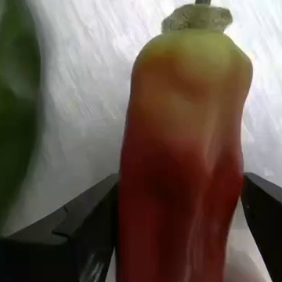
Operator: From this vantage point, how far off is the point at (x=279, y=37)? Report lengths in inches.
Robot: 3.8 inches
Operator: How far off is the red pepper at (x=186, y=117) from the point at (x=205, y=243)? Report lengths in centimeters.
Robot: 4.0 centimeters
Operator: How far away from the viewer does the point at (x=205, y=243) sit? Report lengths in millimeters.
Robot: 78 millimeters
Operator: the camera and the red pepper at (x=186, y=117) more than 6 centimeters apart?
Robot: yes
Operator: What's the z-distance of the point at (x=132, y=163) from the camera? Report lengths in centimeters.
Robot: 7.9 centimeters
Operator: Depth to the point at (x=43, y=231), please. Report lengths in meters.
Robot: 0.062 meters
